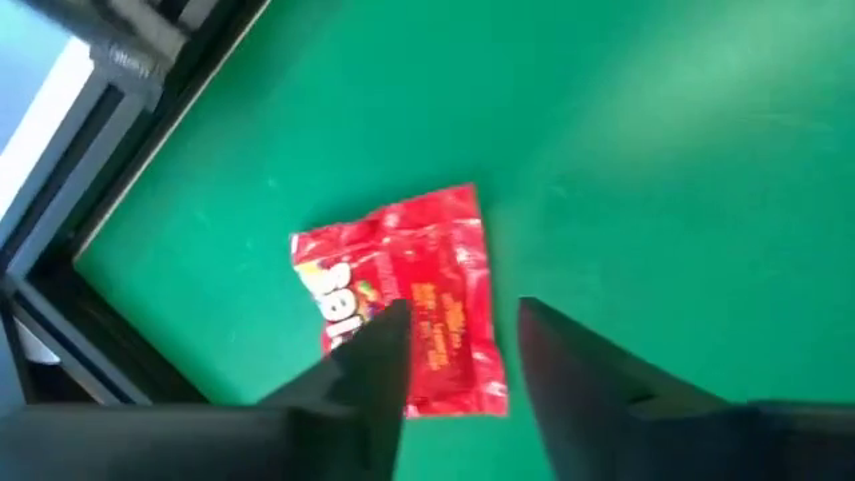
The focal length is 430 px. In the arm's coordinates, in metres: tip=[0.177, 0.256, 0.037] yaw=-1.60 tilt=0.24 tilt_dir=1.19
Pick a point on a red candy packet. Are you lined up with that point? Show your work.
Red candy packet: at (405, 254)
Where the gripper would land: (483, 280)
Offset right in the image ≈ -0.024 m
Offset up in the image ≈ 0.008 m
Image right, in the arm's axes = (cos(yaw), sin(yaw)) = (cos(-1.60), sin(-1.60)) = (-0.029, -1.000)
Image up, in the arm's axes = (-sin(yaw), cos(yaw)) = (1.000, -0.029)
Move = offset right × image right + offset up × image up = -0.024 × (-0.029, -1.000) + 0.008 × (1.000, -0.029) = (0.009, 0.024) m
New position = tip + move = (0.177, 0.256) + (0.009, 0.024) = (0.186, 0.280) m
Length of the move = √(0.009² + 0.024²) = 0.026 m
Lined up (within 0.02 m)? 0.026 ≥ 0.02, so no
